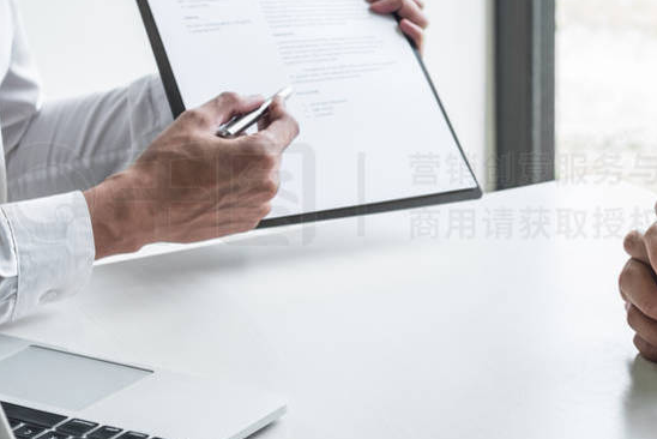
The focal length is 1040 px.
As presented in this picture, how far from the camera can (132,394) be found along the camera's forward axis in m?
0.83

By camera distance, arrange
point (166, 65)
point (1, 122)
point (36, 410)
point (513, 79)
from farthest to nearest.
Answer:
point (513, 79) > point (1, 122) > point (166, 65) > point (36, 410)

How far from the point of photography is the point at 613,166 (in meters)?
3.25

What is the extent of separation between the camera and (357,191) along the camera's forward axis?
1283mm

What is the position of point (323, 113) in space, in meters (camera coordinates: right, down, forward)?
(-0.01, -0.13, 1.30)

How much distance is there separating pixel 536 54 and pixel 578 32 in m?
1.56

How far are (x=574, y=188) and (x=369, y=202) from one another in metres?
0.32

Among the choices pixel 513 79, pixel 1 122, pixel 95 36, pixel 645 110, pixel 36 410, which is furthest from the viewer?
pixel 645 110

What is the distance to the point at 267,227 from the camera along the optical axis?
4.05 feet

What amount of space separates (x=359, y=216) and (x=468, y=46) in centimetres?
126

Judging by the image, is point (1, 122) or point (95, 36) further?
point (95, 36)

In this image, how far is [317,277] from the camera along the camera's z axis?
115 centimetres

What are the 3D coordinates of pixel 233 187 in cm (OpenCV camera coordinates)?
(-10, -3, 115)

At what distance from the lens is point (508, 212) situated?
4.41ft

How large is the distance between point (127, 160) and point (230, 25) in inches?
10.7

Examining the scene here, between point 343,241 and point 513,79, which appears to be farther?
point 513,79

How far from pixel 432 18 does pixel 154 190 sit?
1.42 metres

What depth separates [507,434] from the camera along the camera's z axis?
0.77 meters

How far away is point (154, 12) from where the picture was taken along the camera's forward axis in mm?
1261

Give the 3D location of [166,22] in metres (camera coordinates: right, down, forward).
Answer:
(-0.19, -0.24, 1.26)

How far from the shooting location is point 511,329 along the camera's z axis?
0.97 metres

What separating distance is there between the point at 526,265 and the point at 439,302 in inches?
5.8
